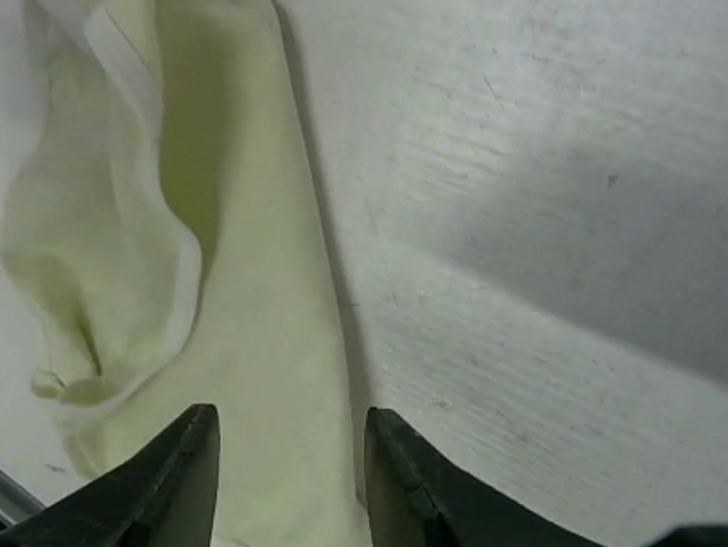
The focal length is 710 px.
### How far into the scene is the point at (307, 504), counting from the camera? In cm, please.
Approximately 25 cm

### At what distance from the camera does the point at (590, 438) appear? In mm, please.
Approximately 184 mm

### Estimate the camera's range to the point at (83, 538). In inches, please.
Approximately 3 in

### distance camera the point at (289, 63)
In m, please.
Approximately 0.19 m

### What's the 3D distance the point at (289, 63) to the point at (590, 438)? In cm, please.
Approximately 12 cm

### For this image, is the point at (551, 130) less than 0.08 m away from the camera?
Nope

